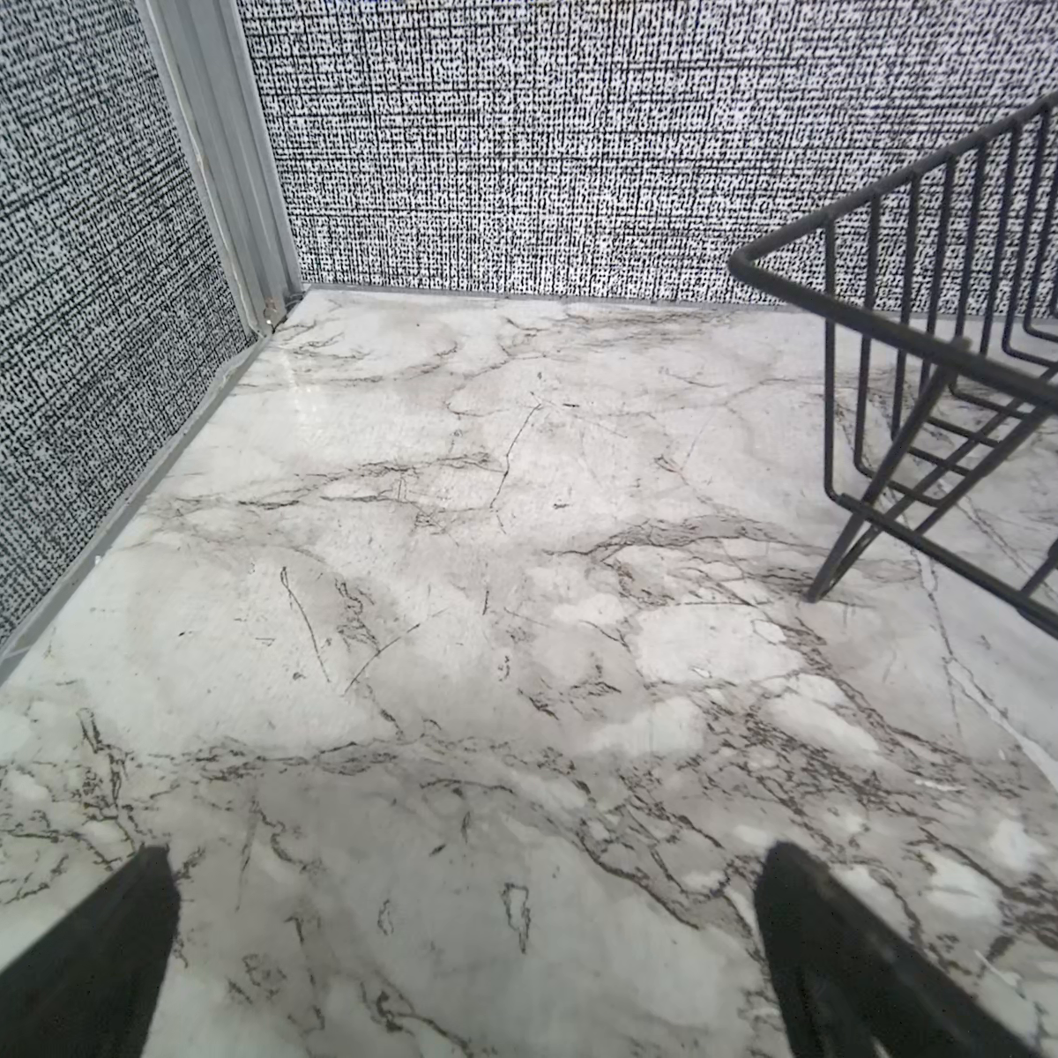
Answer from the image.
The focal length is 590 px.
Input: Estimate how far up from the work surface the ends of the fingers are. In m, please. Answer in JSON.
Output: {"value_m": 0.089}
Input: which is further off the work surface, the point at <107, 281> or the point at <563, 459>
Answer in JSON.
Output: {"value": "point at <107, 281>"}
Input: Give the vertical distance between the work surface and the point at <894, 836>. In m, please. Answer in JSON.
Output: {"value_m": 0.000}
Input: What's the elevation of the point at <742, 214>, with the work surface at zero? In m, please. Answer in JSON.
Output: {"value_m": 0.033}
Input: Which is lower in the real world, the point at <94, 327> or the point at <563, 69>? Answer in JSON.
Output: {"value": "point at <94, 327>"}
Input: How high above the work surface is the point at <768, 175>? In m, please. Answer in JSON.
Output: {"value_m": 0.054}
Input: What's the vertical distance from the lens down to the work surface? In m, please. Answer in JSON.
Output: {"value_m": 0.192}
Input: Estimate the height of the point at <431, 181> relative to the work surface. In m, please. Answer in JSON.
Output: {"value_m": 0.049}
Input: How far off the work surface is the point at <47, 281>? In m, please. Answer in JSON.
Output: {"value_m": 0.066}
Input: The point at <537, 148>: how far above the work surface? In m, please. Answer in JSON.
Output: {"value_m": 0.068}
